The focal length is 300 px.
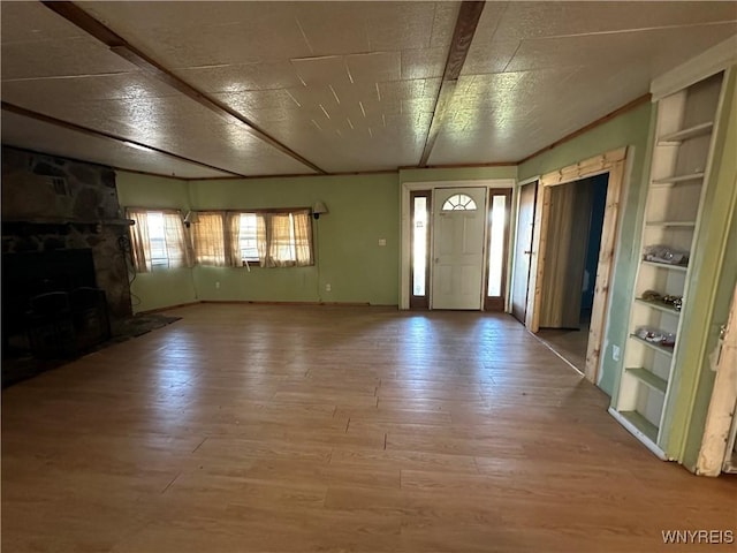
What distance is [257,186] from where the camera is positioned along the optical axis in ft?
18.2

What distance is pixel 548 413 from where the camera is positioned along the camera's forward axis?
2.31 m

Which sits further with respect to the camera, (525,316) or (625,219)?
(525,316)

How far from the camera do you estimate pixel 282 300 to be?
5855 millimetres

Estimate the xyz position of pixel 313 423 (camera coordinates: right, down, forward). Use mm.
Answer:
(-403, 1082, 2215)

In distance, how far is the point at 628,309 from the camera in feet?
7.38

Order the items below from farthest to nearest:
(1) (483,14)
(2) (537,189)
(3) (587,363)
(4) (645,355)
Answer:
1. (2) (537,189)
2. (3) (587,363)
3. (4) (645,355)
4. (1) (483,14)

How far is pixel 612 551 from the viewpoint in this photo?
1.33 meters

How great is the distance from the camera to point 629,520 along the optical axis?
1.47m

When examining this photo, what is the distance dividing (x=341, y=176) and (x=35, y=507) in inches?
195

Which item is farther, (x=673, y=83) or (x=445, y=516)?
(x=673, y=83)

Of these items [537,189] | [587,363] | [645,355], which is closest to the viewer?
[645,355]

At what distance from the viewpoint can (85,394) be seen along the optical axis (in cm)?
263

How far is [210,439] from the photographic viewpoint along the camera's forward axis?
6.77 feet

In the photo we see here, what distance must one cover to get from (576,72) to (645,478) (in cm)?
241

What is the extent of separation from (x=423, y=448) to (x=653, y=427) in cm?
157

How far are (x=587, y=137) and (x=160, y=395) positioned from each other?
4.55 meters

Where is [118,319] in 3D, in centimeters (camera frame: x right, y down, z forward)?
(-385, 66, 462)

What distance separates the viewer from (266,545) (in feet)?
4.51

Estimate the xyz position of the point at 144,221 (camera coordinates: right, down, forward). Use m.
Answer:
(-3.73, -0.91, 5.01)

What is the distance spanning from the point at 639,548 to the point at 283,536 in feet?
5.28

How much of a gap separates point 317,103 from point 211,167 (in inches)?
125

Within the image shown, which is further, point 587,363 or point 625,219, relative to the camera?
point 587,363
